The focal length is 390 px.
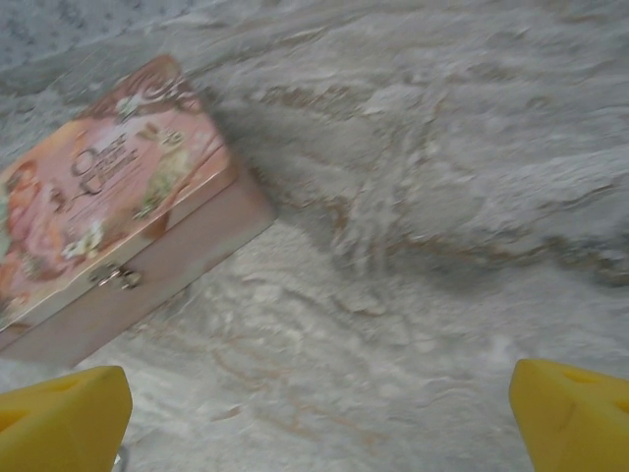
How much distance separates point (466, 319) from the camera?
25.0cm

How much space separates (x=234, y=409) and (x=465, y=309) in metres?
0.18

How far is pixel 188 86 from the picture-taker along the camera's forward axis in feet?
1.01

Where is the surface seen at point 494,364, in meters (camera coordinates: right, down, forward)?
(0.109, 0.079, 0.233)

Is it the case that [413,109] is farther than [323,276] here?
Yes

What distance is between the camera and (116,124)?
1.060ft

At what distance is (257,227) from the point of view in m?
0.33

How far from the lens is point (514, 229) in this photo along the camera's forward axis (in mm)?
264

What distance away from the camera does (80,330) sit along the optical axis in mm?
308

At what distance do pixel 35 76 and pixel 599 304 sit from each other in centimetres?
79.1

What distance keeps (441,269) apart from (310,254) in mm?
102

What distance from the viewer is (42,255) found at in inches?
11.31

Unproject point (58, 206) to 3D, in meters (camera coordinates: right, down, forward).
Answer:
(-0.207, -0.023, 0.305)

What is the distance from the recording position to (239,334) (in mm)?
300

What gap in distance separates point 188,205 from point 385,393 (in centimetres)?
18.2

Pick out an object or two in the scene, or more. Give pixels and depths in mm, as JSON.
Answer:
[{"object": "small clasp", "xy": [116, 276], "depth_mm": 280}]

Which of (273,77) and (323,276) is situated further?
(273,77)

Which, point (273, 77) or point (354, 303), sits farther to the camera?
point (273, 77)
